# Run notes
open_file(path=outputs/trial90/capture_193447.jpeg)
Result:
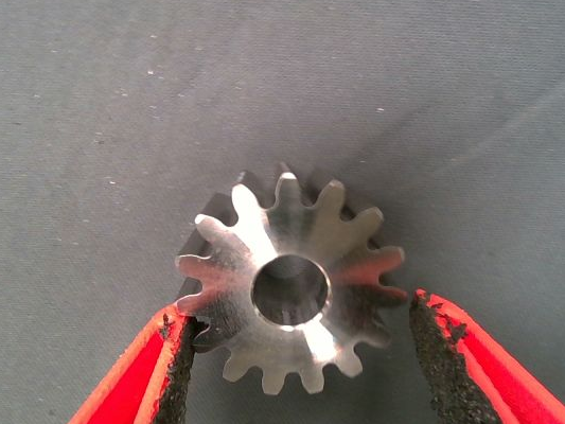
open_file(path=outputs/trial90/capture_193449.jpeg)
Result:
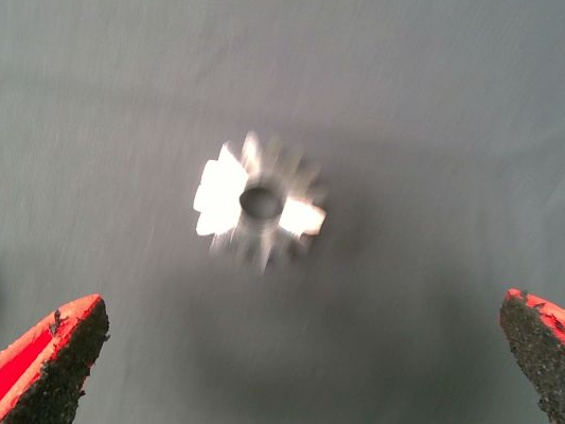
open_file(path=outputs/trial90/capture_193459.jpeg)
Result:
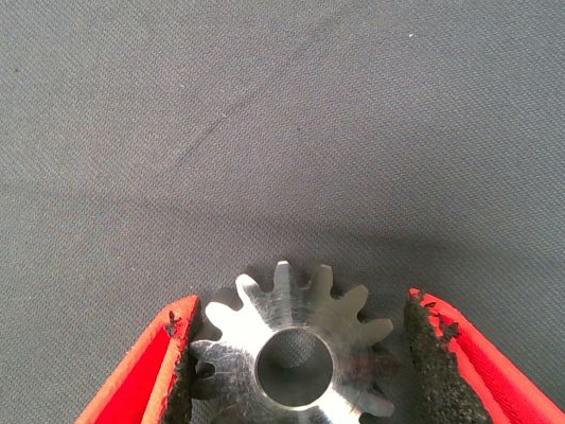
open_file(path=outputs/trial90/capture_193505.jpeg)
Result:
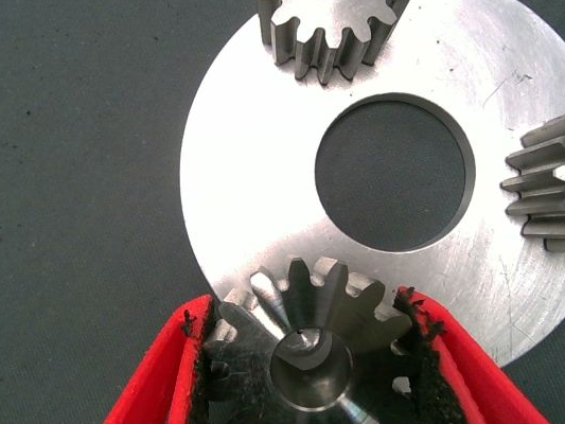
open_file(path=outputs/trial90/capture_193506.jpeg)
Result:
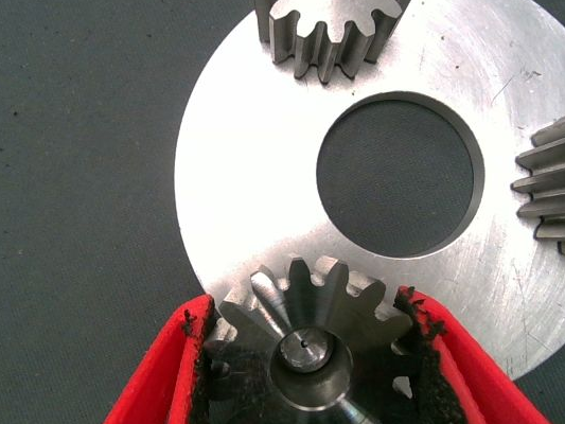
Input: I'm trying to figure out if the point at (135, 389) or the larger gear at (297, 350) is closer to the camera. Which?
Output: The point at (135, 389), by the look of it.
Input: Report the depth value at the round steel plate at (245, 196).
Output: I'd estimate 124mm.
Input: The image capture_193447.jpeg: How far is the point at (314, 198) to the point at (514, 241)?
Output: About 67mm apart.
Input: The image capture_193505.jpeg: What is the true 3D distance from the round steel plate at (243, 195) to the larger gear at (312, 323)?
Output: About 59mm apart.
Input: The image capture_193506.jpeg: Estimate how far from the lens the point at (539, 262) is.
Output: Roughly 125mm from the viewpoint.
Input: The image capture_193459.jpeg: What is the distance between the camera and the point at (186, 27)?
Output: It's 107mm away.
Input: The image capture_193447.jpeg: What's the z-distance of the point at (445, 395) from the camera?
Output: Its depth is about 79mm.
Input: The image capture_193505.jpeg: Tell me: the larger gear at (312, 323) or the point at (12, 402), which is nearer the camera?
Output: It looks like the larger gear at (312, 323) is nearer.
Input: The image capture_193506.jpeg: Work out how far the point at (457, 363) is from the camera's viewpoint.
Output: Around 75mm.
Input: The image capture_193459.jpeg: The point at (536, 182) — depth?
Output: 109mm.
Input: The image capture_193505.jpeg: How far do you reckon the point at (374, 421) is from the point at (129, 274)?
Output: Roughly 91mm in a straight line.
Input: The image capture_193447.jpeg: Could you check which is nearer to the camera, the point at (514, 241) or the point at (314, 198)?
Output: The nearer one is the point at (314, 198).
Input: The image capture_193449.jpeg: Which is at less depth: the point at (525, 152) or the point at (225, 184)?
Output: That's the point at (225, 184).
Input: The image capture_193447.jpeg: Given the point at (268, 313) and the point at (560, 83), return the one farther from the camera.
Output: The point at (560, 83) is the more distant one.
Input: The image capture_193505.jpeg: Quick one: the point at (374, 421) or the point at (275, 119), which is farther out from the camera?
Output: Farther: the point at (275, 119)
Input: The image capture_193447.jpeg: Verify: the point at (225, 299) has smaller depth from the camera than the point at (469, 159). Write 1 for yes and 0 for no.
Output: 1
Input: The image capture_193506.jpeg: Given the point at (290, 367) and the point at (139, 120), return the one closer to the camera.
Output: I'd say the point at (290, 367).
